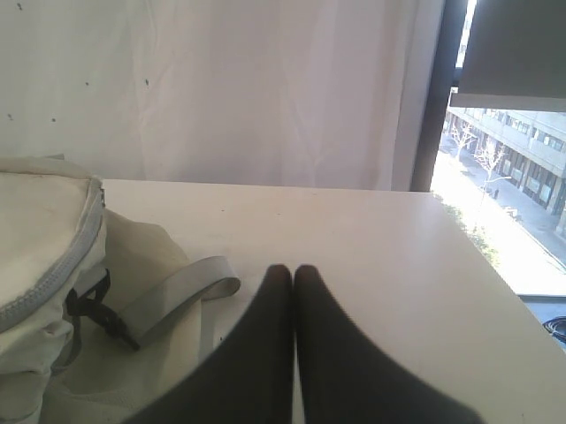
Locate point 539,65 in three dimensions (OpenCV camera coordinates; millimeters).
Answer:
(558, -275, 956)

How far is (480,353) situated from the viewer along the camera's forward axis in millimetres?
410

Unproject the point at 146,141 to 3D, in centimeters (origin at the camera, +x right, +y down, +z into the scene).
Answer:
(-23.6, -8.8, 76.1)

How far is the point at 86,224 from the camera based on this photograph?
31.6cm

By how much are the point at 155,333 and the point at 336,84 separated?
0.512m

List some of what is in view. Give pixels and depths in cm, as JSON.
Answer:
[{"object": "black buckle", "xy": [107, 322], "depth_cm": 37.1}]

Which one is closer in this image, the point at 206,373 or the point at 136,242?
the point at 206,373

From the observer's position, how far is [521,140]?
3.562 ft

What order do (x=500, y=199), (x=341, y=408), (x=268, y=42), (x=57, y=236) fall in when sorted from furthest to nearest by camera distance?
(x=500, y=199) → (x=268, y=42) → (x=57, y=236) → (x=341, y=408)

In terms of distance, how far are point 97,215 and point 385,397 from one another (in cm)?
31.3

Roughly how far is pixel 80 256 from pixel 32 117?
1.777 feet

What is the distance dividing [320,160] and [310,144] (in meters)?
0.037

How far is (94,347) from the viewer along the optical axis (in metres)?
0.377

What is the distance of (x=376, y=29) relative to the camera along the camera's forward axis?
710 millimetres

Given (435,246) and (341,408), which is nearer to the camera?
(341,408)

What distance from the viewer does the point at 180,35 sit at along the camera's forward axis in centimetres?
68.6

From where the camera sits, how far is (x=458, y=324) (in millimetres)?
449

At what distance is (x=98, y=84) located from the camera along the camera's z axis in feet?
2.335
